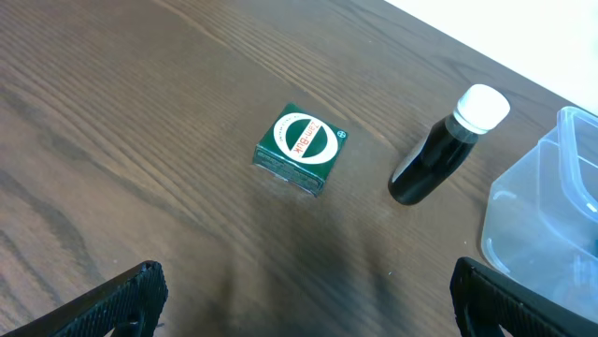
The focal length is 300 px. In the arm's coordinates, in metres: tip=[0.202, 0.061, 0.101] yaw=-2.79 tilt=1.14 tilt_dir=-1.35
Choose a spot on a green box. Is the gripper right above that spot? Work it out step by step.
Green box: pixel (301, 148)
Spot straight below the gripper: below the image
Offset right in the image ≈ 0.024 m
Offset up in the image ≈ 0.135 m
Image right, in the arm's axes = (cos(yaw), sin(yaw)) = (cos(-2.79), sin(-2.79)) = (-0.939, -0.344)
Image up, in the arm's axes = (-sin(yaw), cos(yaw)) = (0.344, -0.939)
Move = offset right · image right + offset up · image up = 0.024 · (-0.939, -0.344) + 0.135 · (0.344, -0.939) = (0.024, -0.135) m
Target = tip + move = (0.202, 0.061) + (0.024, -0.135) = (0.226, -0.074) m
Length of the move = √(0.024² + (-0.135)²) = 0.137 m
Lined up (within 0.02 m)? 0.137 ≥ 0.02, so no
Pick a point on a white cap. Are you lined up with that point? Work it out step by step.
White cap: pixel (483, 108)
Spot straight below the gripper: below the image
Offset right in the image ≈ 0.127 m
Offset up in the image ≈ 0.126 m
Image right, in the arm's axes = (cos(yaw), sin(yaw)) = (cos(-2.79), sin(-2.79)) = (-0.939, -0.344)
Image up, in the arm's axes = (-sin(yaw), cos(yaw)) = (0.344, -0.939)
Move = offset right · image right + offset up · image up = 0.127 · (-0.939, -0.344) + 0.126 · (0.344, -0.939) = (-0.076, -0.162) m
Target = tip + move = (0.202, 0.061) + (-0.076, -0.162) = (0.126, -0.101) m
Length of the move = √((-0.076)² + (-0.162)²) = 0.179 m
Lined up (within 0.02 m)? 0.179 ≥ 0.02, so no
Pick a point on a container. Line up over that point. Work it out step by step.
Container: pixel (551, 215)
Spot straight below the gripper: below the image
Offset right in the image ≈ 0.191 m
Offset up in the image ≈ 0.073 m
Image right, in the arm's axes = (cos(yaw), sin(yaw)) = (cos(-2.79), sin(-2.79)) = (-0.939, -0.344)
Image up, in the arm's axes = (-sin(yaw), cos(yaw)) = (0.344, -0.939)
Move = offset right · image right + offset up · image up = 0.191 · (-0.939, -0.344) + 0.073 · (0.344, -0.939) = (-0.154, -0.134) m
Target = tip + move = (0.202, 0.061) + (-0.154, -0.134) = (0.048, -0.073) m
Length of the move = √((-0.154)² + (-0.134)²) = 0.204 m
Lined up before moving (within 0.02 m)? 0.204 ≥ 0.02, so no
